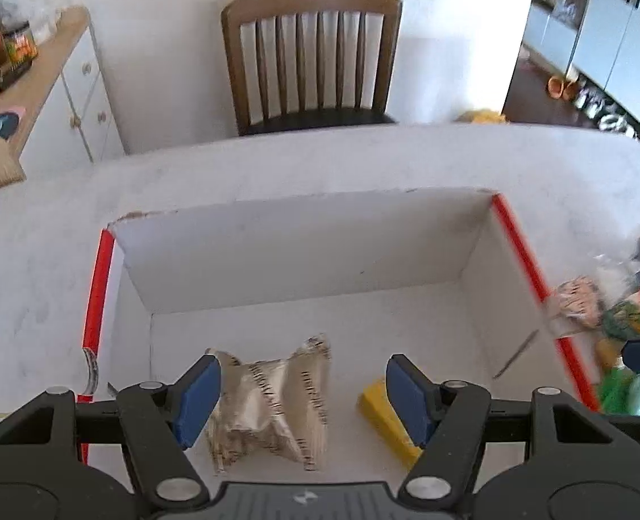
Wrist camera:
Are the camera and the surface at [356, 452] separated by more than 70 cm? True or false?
false
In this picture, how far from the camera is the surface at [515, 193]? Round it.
45 cm
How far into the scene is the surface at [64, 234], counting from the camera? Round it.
38 cm
